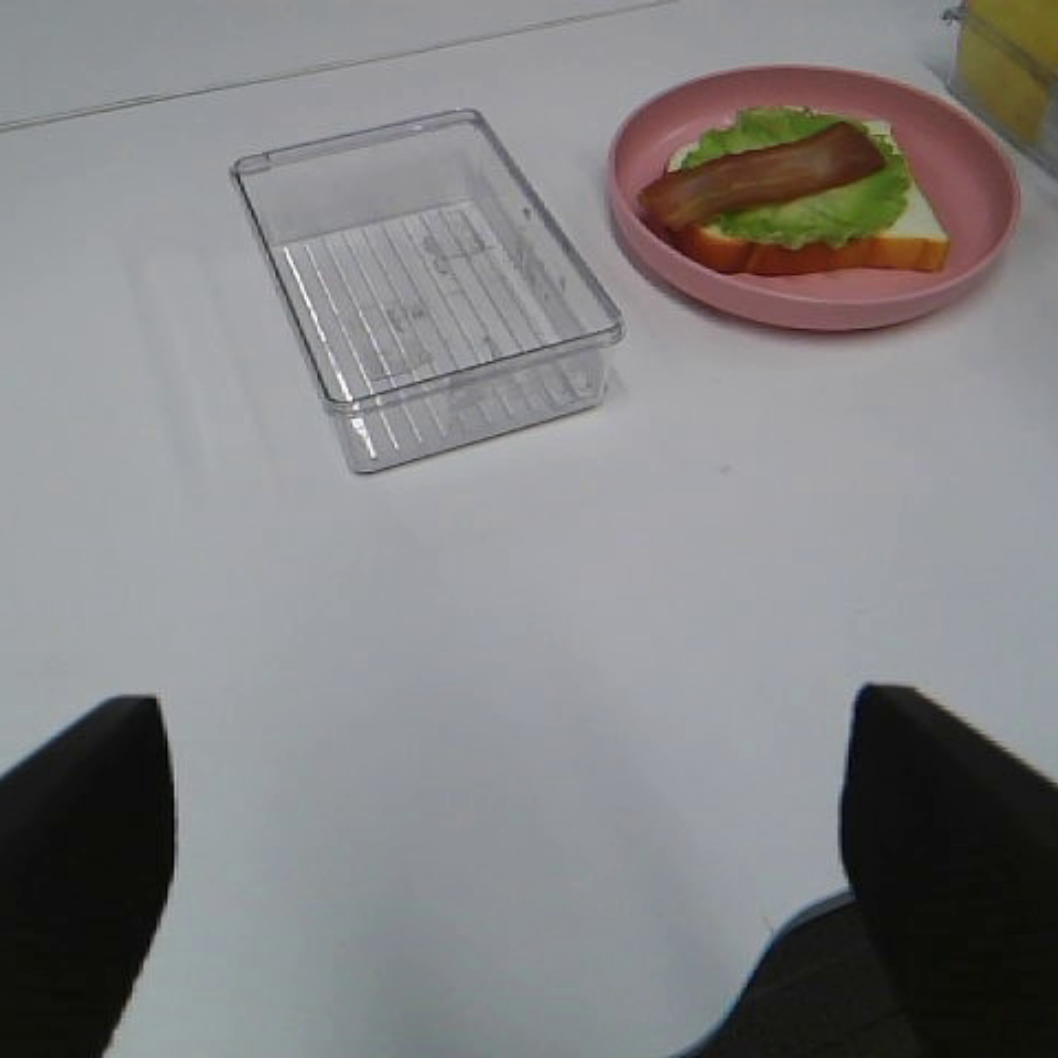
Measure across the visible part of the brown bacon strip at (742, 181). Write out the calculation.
Real size ≈ 12.6 cm
Edges: (647, 210), (873, 143)
Size in the image = √((873 - 647)² + (210 - 143)²) = 236 px
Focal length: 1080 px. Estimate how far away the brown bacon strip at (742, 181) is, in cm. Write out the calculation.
Distance from the camera = focal length × real size / size in the image = 1080 × 12.6 / 236 = 57.7 cm
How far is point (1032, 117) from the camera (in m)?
0.616
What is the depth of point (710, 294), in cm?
53.0
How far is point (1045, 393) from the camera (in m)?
0.504
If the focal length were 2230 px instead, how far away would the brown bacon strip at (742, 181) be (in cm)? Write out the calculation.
Distance from the camera = focal length × real size / size in the image = 2230 × 12.6 / 236 = 119.1 cm
